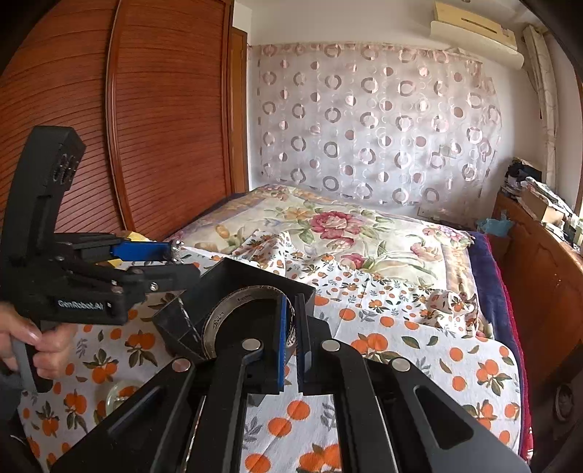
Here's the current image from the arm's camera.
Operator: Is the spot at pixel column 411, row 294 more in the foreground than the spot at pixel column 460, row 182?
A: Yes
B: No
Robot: A
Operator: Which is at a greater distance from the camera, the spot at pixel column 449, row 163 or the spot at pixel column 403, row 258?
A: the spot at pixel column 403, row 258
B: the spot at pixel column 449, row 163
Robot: B
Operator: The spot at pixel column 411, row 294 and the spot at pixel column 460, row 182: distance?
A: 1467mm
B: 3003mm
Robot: A
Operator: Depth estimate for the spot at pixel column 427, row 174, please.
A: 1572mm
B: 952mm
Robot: A
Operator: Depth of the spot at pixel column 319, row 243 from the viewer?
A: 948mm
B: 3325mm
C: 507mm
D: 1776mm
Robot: A
